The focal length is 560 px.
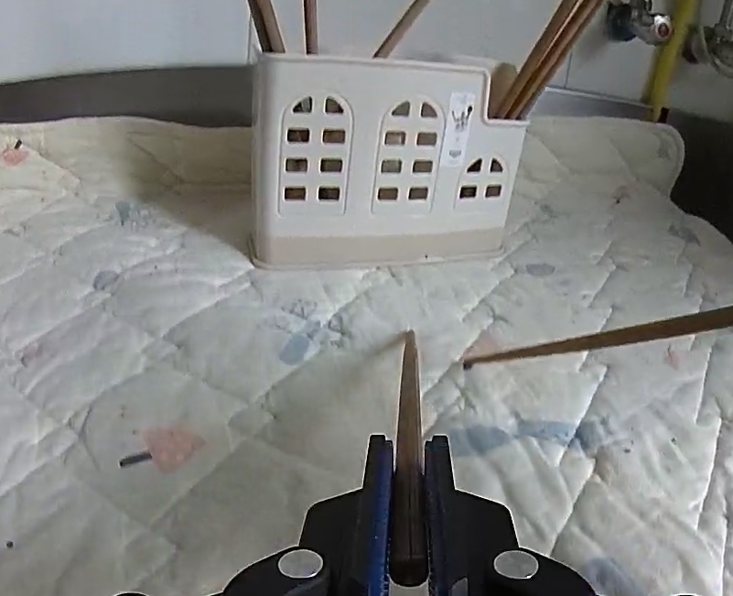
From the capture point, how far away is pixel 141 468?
0.216 m

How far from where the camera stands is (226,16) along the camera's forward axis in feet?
1.486

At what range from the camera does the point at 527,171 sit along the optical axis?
55.0 cm

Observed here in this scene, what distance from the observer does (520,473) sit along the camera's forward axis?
234 millimetres

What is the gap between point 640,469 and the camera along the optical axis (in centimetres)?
23.5

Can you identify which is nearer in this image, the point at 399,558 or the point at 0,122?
the point at 399,558

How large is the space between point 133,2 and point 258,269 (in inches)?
11.23

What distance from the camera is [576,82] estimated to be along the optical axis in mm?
554

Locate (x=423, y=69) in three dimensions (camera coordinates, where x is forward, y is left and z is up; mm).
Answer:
(329, -33, 142)

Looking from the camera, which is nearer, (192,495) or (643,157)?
(192,495)

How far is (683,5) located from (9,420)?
0.707m

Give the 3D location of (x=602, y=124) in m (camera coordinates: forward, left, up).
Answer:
(0.546, -0.249, 0.188)

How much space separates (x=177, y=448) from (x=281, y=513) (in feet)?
0.184

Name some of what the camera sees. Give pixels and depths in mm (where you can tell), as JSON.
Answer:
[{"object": "quilted mat", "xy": [58, 359], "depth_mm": 271}, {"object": "brown chopstick", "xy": [407, 401]}, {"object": "white house-shaped utensil holder", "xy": [385, 160], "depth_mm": 358}]

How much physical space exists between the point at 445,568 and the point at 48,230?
429 mm

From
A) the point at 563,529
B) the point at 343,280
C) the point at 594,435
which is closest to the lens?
the point at 563,529

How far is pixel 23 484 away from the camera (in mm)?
197

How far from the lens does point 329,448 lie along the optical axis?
24.0 centimetres
